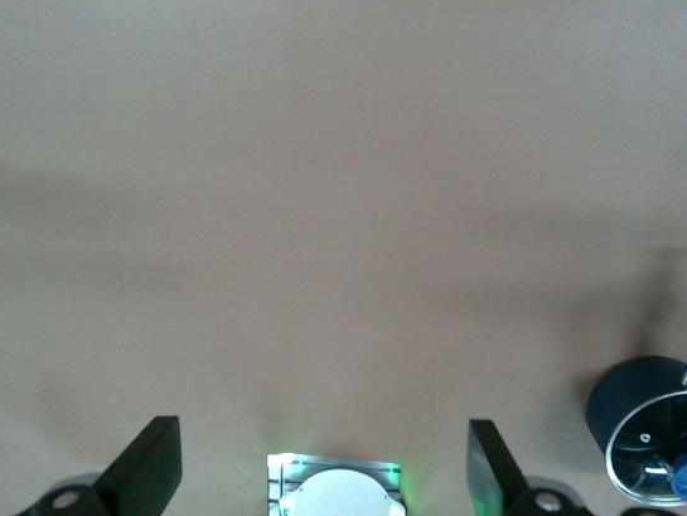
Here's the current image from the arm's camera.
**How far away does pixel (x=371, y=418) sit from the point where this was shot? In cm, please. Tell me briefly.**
From where the picture was taken, pixel (x=371, y=418) is about 68.5 cm away.

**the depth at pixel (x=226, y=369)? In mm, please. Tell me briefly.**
Pixel (x=226, y=369) has a depth from the camera of 675 mm.

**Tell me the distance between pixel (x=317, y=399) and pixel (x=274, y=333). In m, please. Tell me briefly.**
Measured point to point, pixel (x=317, y=399) and pixel (x=274, y=333) are 0.115 m apart.

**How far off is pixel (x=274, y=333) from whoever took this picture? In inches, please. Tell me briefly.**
The depth of pixel (x=274, y=333) is 25.5 in.

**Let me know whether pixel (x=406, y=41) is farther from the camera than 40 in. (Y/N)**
N

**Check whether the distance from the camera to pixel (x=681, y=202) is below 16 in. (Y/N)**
N

